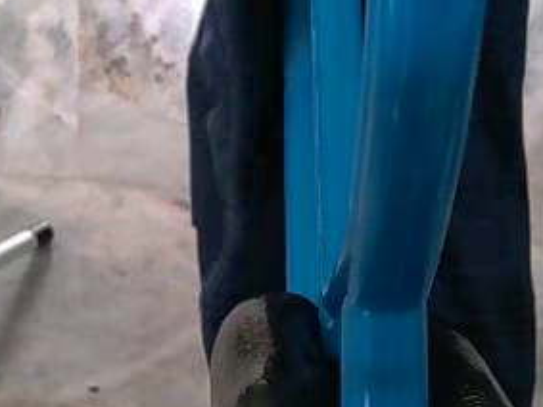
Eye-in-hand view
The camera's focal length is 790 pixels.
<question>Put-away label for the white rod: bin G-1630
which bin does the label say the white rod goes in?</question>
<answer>The label says bin G-1630.</answer>
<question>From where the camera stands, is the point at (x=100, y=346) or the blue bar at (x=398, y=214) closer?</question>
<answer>It looks like the blue bar at (x=398, y=214) is nearer.</answer>
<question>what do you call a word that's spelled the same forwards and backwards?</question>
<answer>It's called a palindrome.</answer>
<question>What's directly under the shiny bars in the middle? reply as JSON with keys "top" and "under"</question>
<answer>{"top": "shiny bars", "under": "dark fabric"}</answer>
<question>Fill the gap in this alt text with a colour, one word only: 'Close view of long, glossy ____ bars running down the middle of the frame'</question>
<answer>Blue</answer>
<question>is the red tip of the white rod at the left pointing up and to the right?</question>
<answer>It does, but the tip is black</answer>
